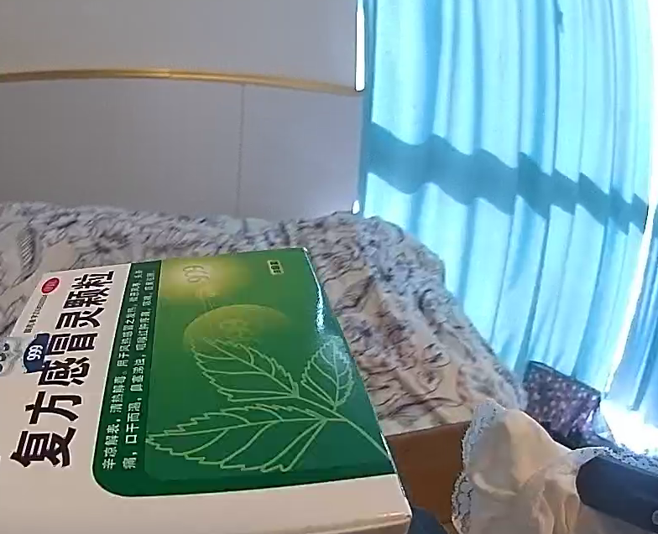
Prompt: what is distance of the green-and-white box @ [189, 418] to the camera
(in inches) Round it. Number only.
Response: 3

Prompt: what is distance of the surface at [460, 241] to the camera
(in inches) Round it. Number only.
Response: 66

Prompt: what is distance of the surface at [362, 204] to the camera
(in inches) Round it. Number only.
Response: 59

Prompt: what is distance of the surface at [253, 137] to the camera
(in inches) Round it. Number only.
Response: 51

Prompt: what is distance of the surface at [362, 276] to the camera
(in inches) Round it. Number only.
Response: 33

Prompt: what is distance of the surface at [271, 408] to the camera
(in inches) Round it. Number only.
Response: 3

